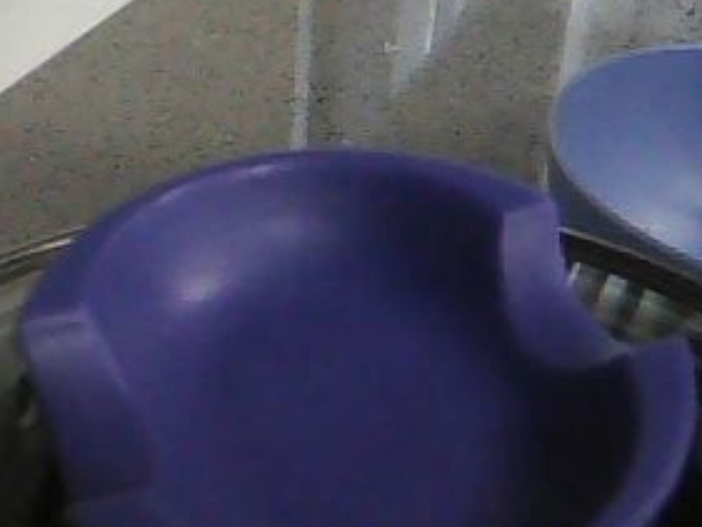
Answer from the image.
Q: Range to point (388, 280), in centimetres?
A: Somewhere near 12.9 centimetres.
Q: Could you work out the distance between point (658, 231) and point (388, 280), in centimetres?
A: The distance is about 33.4 centimetres.
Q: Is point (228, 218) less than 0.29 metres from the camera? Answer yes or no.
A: Yes.
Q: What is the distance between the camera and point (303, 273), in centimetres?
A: Roughly 12.9 centimetres.
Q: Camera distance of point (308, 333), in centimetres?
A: 12.6 centimetres from the camera.
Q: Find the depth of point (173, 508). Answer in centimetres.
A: Approximately 10.5 centimetres.
